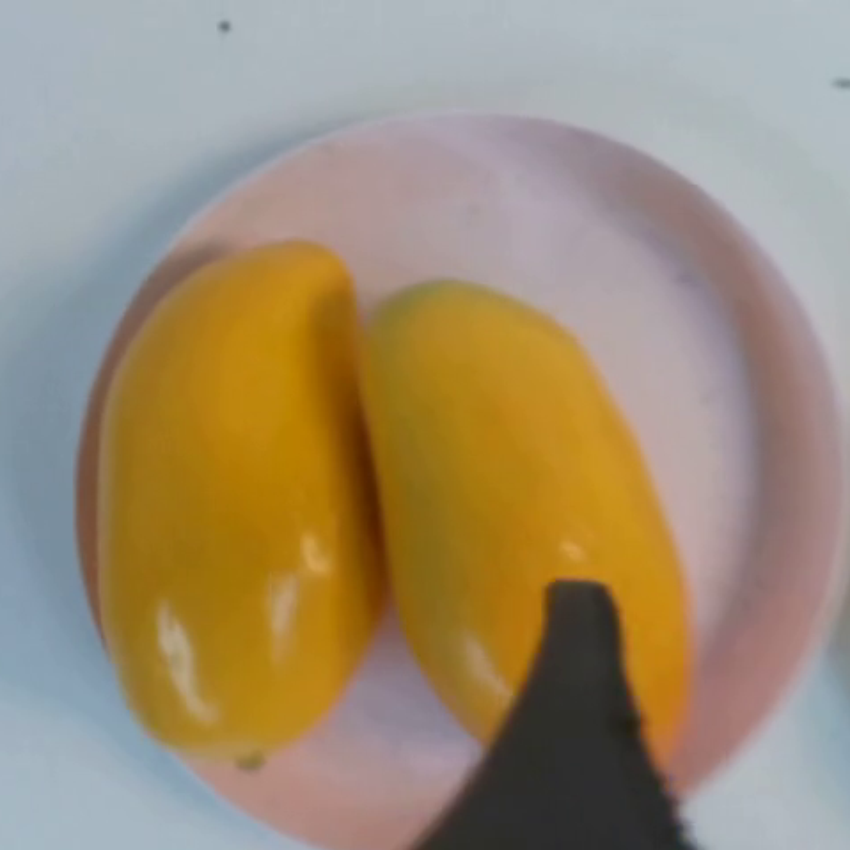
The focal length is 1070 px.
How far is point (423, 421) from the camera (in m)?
0.22
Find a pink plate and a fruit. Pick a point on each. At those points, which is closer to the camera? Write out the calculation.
Pink plate: at (547, 212), depth ~ 27.1 cm
Fruit: at (236, 545), depth ~ 22.5 cm
Compare the depths: 22.5 < 27.1
Closer to the camera: fruit
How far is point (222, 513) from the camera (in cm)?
22.5
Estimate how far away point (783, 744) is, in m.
0.27
